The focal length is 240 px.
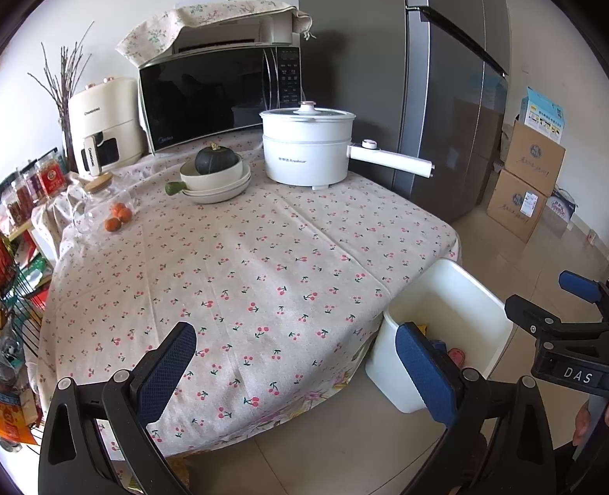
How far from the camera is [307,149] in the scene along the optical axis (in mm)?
489

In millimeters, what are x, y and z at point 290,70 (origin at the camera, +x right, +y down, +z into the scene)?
(-35, -510, 551)

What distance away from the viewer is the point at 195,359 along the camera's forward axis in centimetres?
23.6

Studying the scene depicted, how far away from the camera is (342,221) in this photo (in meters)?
0.451

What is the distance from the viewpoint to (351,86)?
642 mm

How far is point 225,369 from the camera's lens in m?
0.229

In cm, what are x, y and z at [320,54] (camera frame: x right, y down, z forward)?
(6.4, -71.1, 66.7)

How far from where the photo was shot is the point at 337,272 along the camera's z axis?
33.7 centimetres

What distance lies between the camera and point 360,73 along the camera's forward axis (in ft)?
1.912

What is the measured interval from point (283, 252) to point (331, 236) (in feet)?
0.302

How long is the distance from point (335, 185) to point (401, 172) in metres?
0.228

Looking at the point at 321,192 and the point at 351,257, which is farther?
the point at 321,192

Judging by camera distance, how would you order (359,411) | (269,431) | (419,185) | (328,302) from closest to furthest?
(328,302)
(269,431)
(359,411)
(419,185)

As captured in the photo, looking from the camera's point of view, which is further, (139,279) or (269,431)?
(269,431)

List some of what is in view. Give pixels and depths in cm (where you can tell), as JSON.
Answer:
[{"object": "cherry-print tablecloth", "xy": [246, 273], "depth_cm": 34.7}, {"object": "white electric pot", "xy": [308, 148], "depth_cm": 48.8}, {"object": "microwave", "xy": [218, 97], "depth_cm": 51.5}, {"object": "cream air fryer", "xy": [103, 124]}, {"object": "dark green squash", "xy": [216, 159], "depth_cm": 48.0}]

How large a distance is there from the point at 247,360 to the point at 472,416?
237 mm

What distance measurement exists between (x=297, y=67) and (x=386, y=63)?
25.7 cm

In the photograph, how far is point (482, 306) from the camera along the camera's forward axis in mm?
379
